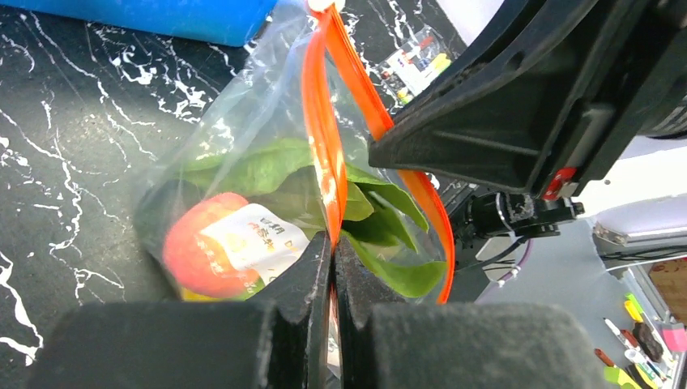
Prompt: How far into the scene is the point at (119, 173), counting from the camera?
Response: approx. 33.2 cm

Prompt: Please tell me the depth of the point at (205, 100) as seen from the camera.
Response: approx. 39.0 cm

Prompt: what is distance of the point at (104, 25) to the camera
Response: approx. 35.9 cm

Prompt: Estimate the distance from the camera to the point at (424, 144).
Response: approx. 16.8 cm

